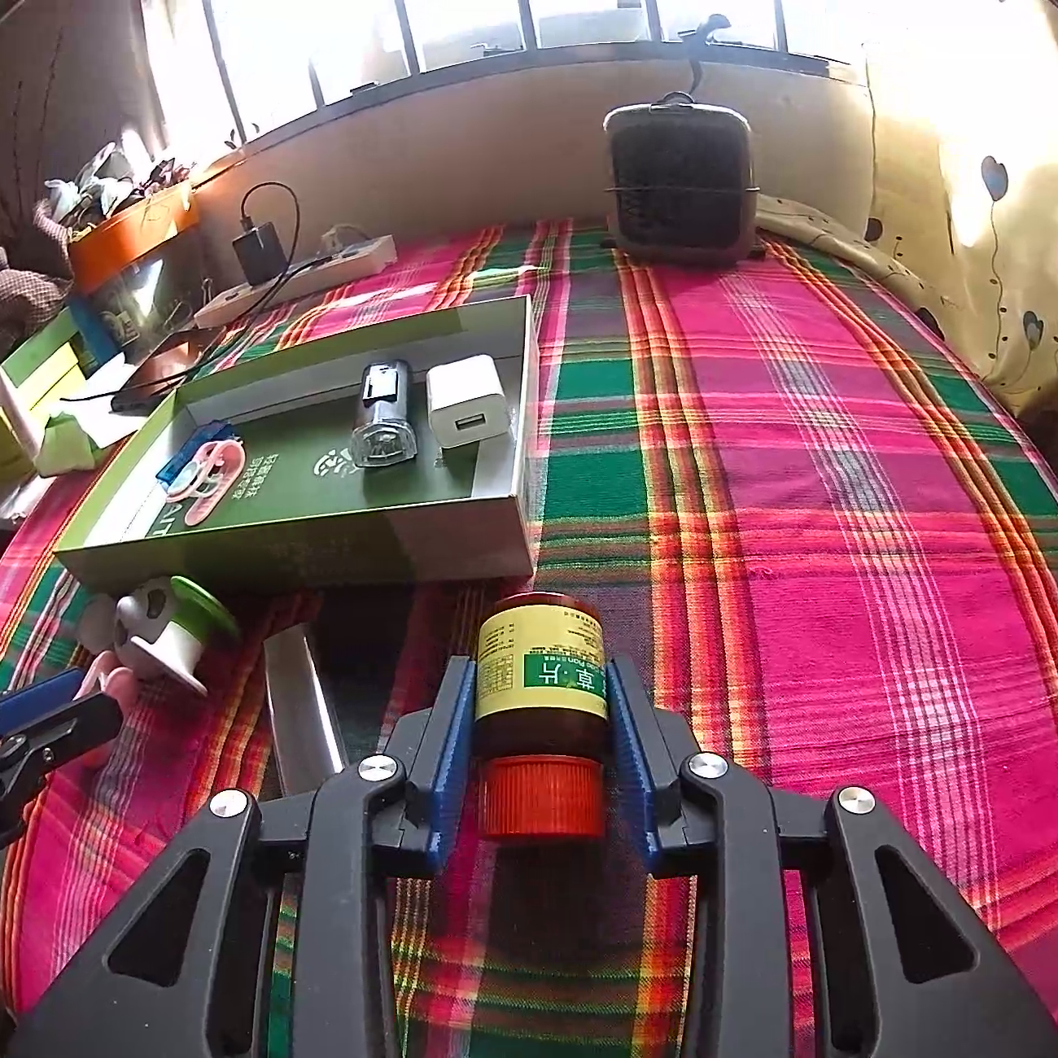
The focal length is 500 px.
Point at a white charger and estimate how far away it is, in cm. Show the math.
Location: (464, 391)
Edge pixels: (428, 410), (503, 391)
Span in the image = sqrt((503 - 428)**2 + (410 - 391)**2) = 77 px
True span ~ 3.1 cm
Distance from the camera = focal length * true span / span in the image = 500 * 3.1 / 77 = 20.1 cm
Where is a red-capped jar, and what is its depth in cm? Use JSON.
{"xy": [540, 732], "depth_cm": 9.6}
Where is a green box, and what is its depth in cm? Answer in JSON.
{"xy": [301, 519], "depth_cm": 14.0}
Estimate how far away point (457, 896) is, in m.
0.10
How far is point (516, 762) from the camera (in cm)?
9.4
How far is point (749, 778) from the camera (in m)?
0.07
